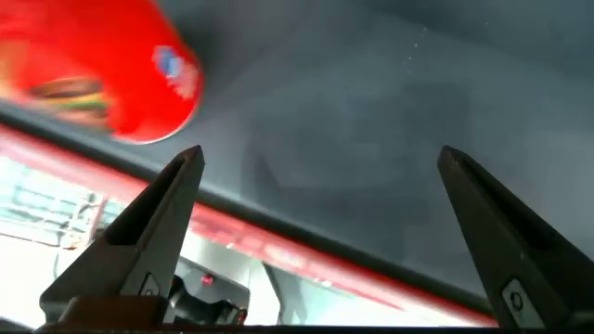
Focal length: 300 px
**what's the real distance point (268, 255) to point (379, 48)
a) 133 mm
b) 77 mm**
a) 133 mm

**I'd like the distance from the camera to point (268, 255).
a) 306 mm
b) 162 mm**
b) 162 mm

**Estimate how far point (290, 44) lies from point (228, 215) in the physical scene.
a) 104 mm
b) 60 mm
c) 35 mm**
a) 104 mm

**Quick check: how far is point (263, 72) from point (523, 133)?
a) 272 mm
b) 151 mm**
b) 151 mm

